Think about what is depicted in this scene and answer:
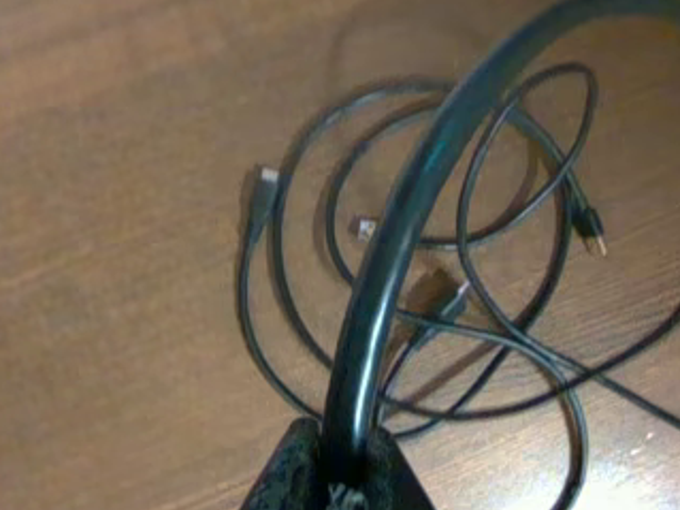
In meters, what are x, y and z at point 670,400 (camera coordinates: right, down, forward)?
(0.215, 0.094, 0.452)

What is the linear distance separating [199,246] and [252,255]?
33 mm

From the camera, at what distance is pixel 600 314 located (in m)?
0.45

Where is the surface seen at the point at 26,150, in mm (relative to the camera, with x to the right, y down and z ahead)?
(-190, -64, 417)

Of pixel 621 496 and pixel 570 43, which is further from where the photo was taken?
pixel 570 43

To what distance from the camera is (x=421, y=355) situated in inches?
17.08

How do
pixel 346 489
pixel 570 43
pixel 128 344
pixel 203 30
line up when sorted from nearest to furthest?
pixel 346 489 → pixel 128 344 → pixel 203 30 → pixel 570 43

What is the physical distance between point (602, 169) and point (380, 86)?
0.529 feet

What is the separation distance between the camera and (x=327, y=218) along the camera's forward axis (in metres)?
0.43

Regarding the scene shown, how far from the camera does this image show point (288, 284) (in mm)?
428

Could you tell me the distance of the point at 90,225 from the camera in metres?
0.42

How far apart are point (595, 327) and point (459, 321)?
0.09 meters

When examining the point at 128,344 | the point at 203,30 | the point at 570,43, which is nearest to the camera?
the point at 128,344

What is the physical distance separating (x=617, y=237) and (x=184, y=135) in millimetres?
291

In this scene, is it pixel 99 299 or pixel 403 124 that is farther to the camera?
pixel 403 124

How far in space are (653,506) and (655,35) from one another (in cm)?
32.0

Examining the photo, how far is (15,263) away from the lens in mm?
409

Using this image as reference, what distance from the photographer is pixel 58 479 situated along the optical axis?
0.40 meters

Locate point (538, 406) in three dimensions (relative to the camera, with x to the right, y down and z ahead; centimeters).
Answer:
(12.5, 9.5, 44.0)

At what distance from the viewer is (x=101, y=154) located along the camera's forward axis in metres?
0.42

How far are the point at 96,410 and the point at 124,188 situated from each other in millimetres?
131

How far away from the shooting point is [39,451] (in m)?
0.40

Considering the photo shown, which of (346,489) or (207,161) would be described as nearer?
(346,489)
